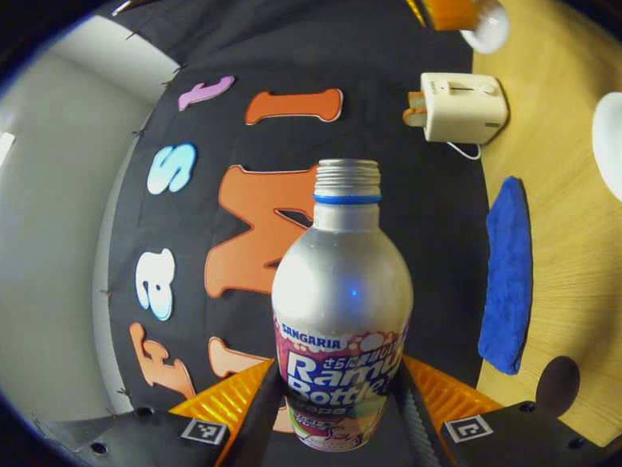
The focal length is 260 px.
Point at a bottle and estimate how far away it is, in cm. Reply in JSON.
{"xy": [341, 290], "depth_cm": 8.3}
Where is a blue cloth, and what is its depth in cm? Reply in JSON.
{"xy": [508, 298], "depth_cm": 34.9}
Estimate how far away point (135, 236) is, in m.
0.63
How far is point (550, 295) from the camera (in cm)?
24.4
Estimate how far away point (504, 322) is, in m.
0.34
